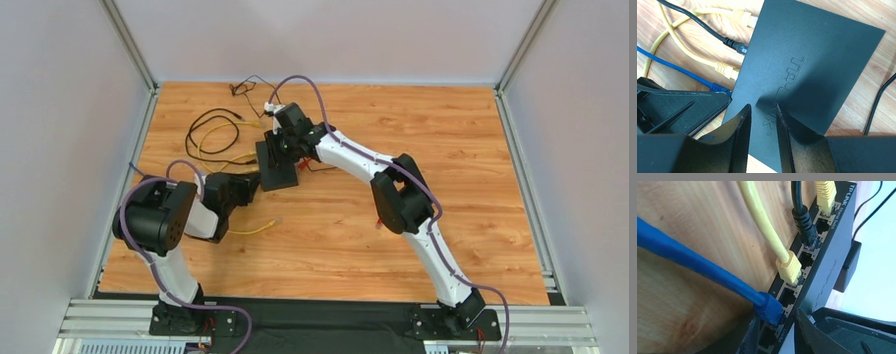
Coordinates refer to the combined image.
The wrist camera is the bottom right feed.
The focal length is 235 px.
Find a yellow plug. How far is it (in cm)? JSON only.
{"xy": [788, 267], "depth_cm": 13.5}
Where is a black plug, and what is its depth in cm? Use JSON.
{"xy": [804, 222], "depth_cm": 13.8}
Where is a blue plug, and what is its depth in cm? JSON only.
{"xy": [769, 308], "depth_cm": 12.7}
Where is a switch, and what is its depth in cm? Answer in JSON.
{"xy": [818, 288], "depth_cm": 17.7}
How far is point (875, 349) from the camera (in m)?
0.167
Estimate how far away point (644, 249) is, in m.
0.067
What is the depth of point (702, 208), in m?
0.081
